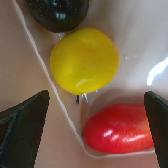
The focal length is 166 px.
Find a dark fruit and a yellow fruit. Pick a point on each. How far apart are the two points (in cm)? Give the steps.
Dark fruit: pixel (56, 0), depth ≈ 14.3 cm
Yellow fruit: pixel (84, 61), depth ≈ 15.6 cm
Difference across the image ≈ 5.7 cm
Depth difference = 15.6 − 14.3 = 1.3 cm
Straight-line distance = √(difference across the image² + depth difference²) = √(5.7² + 1.3²) = 5.8 cm
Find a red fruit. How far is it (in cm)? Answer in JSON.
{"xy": [119, 129], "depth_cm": 20.1}
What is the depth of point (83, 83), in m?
0.16
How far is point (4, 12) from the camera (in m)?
0.16
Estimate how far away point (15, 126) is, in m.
0.09
